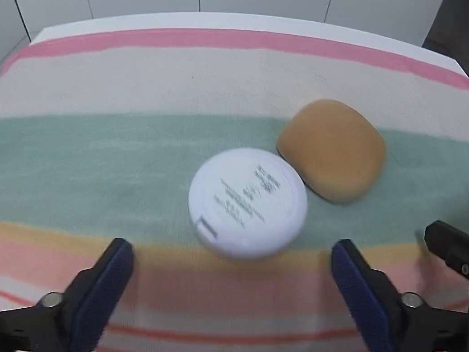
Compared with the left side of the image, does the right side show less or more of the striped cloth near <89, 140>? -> less
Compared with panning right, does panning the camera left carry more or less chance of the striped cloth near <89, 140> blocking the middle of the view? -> more
